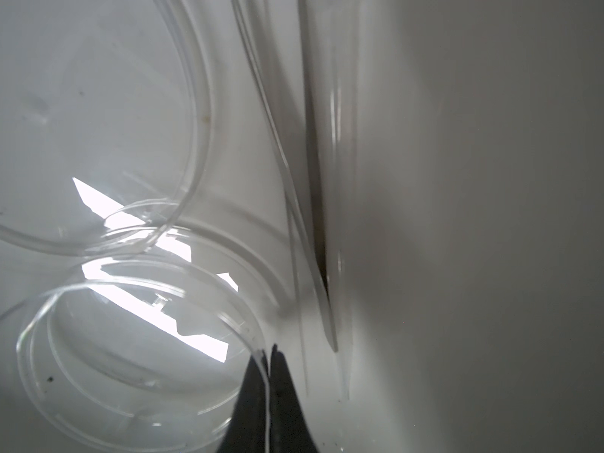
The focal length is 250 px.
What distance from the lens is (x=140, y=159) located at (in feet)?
0.234

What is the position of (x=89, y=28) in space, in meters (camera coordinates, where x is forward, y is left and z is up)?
(0.056, 0.053, 0.046)

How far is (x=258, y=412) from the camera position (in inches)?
2.56

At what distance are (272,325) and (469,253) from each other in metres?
0.090

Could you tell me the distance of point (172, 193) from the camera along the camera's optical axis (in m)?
0.077

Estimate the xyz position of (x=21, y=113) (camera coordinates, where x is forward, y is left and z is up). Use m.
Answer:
(0.059, 0.077, 0.029)

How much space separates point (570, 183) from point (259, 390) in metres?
0.137

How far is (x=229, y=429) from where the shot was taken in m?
0.060

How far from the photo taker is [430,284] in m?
0.123

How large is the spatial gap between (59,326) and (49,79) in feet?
0.267

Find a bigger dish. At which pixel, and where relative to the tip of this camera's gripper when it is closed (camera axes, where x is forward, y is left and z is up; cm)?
[56, 117], offset (-3.3, 5.4, 7.7)

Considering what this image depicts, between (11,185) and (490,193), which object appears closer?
(11,185)

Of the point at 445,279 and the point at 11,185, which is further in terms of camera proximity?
the point at 445,279

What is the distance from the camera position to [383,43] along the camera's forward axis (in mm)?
76

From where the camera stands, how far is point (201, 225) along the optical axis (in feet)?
0.279

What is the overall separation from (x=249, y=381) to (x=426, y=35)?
0.109 metres

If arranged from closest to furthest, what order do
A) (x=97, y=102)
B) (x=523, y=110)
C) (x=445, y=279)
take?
(x=97, y=102), (x=523, y=110), (x=445, y=279)

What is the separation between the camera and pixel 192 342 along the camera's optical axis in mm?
106

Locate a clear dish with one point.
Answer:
(123, 353)
